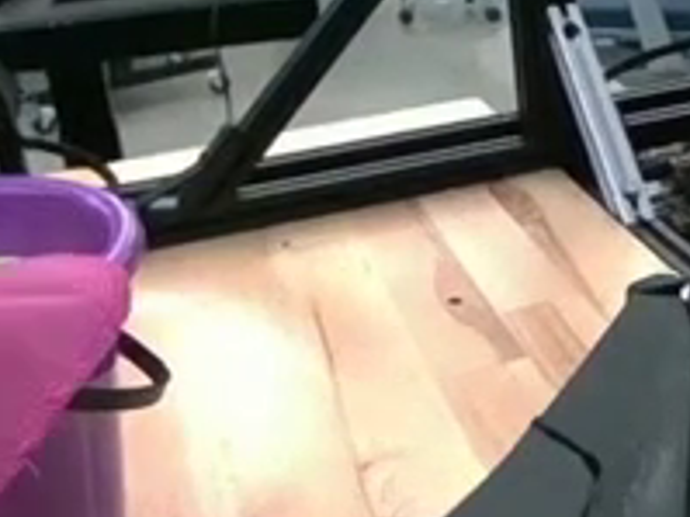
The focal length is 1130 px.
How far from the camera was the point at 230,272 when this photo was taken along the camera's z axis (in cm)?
53.4

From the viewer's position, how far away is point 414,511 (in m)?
0.374

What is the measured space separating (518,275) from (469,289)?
24 millimetres

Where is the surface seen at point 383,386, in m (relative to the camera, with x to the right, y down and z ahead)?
(0.016, 0.048, 0.438)

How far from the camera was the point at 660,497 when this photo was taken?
65 millimetres

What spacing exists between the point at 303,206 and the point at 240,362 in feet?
0.466

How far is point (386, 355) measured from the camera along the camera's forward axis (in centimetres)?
45.7

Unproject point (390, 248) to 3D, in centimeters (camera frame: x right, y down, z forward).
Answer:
(2.2, -0.5, 53.2)

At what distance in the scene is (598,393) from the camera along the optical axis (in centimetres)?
7.9

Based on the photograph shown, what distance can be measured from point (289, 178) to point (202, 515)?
26.7 centimetres

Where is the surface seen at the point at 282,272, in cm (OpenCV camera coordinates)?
(-2.6, 0.5, 52.6)

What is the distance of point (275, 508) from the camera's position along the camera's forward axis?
38.9 cm

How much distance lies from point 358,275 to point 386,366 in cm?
7.6

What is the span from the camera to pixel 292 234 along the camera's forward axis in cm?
56.2

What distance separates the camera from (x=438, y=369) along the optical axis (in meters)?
0.441

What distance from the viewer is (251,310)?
50.3 cm
